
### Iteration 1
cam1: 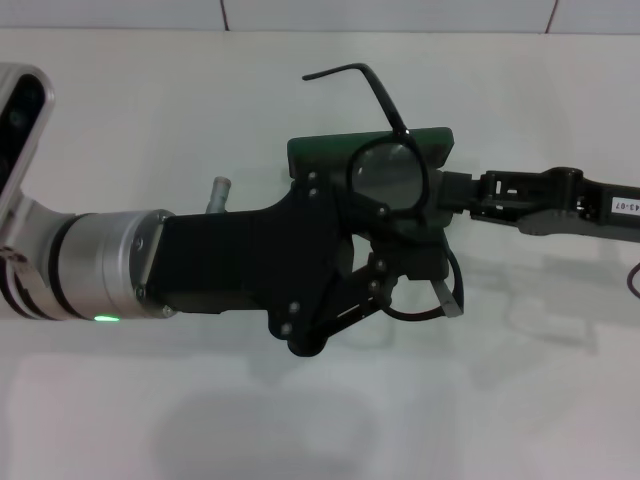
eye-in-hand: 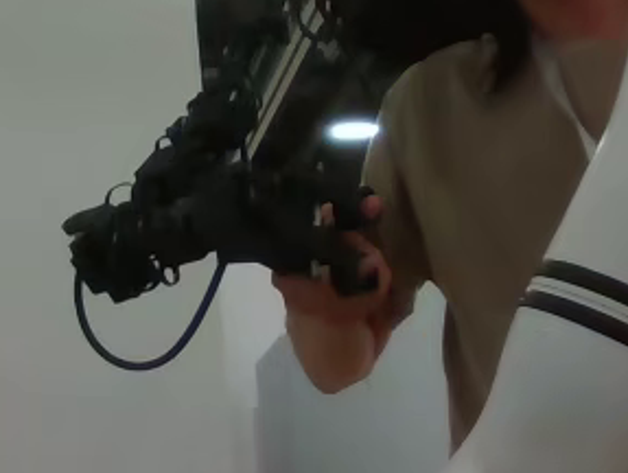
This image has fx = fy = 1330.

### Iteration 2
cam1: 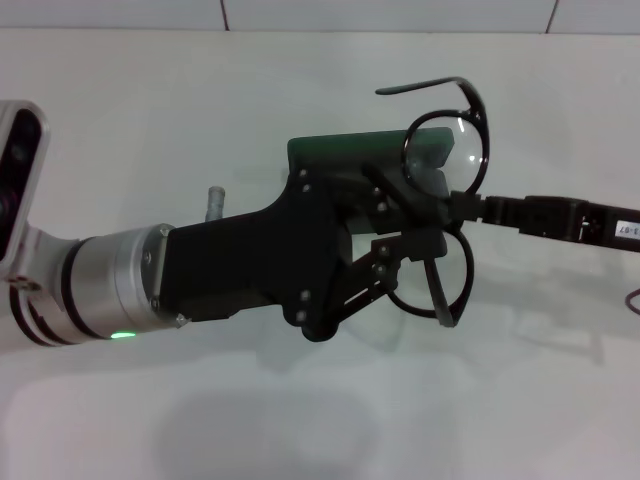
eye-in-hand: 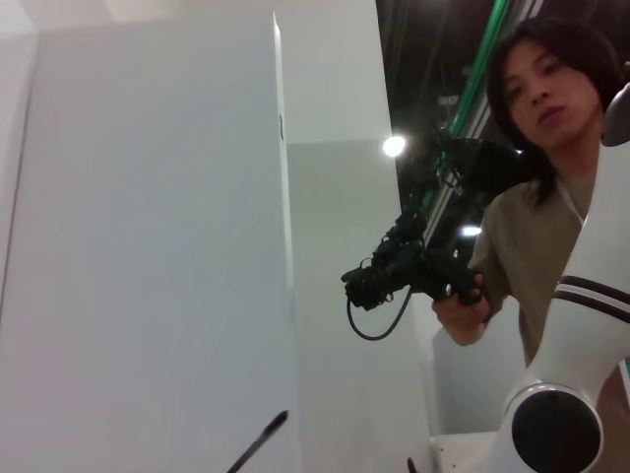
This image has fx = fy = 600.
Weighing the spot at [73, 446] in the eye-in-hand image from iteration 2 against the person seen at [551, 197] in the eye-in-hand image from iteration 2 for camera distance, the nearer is the spot at [73, 446] in the eye-in-hand image from iteration 2.

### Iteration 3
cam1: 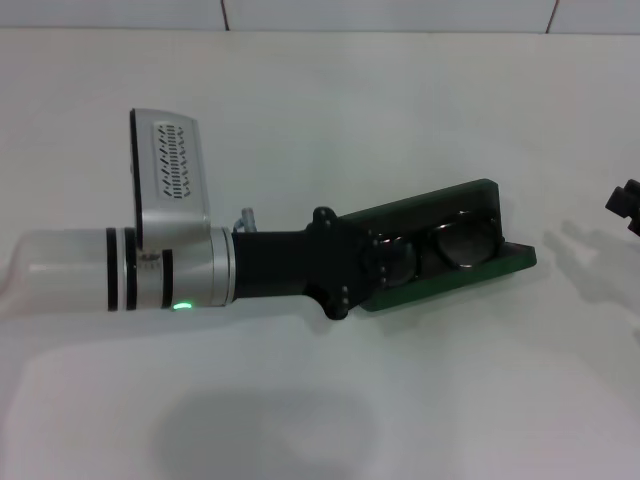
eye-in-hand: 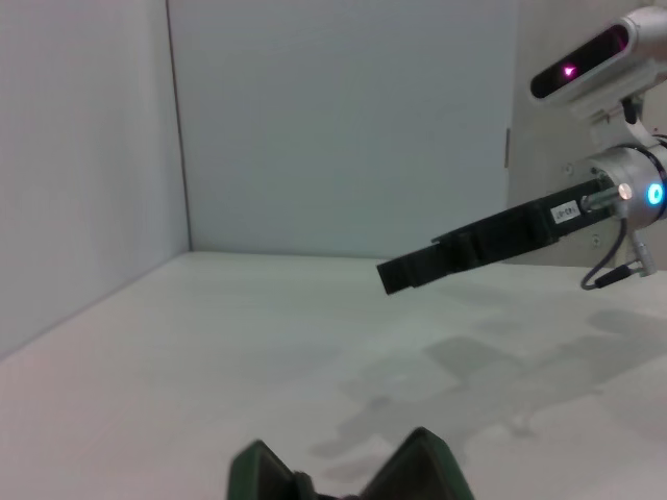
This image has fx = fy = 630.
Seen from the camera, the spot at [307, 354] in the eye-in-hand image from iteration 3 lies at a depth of 501 millimetres.
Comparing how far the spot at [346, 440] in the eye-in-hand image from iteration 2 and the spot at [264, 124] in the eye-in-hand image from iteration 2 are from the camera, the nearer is the spot at [264, 124] in the eye-in-hand image from iteration 2.
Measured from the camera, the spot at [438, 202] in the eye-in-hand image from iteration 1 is 1165 millimetres away.
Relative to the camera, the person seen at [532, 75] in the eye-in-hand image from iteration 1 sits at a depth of 1118 millimetres.
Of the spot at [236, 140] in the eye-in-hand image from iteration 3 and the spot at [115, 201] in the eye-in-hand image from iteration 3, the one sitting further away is the spot at [236, 140] in the eye-in-hand image from iteration 3.
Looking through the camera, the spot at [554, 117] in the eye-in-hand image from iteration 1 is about 1096 millimetres away.
